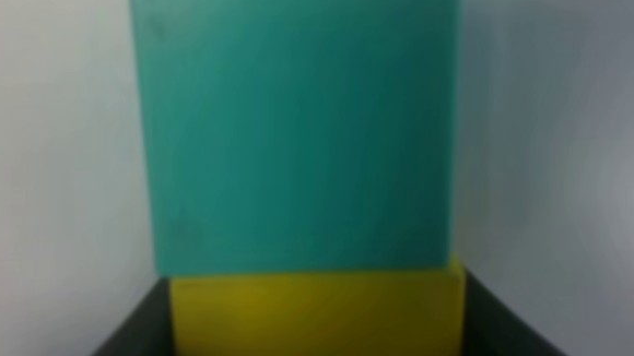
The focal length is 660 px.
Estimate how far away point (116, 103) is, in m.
0.117
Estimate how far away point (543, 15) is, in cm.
11.8
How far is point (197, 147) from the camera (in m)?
0.090
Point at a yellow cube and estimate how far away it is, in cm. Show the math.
Position in the image: (318, 325)
Edges: (173, 324), (462, 324)
Size in pixels = 462 - 173 = 289 px
Physical size ≈ 4.3 cm
Depth = focal length · physical size / size in pixels = 660 · 4.3 / 289 = 9.8 cm
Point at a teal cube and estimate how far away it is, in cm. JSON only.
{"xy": [295, 118], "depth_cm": 8.6}
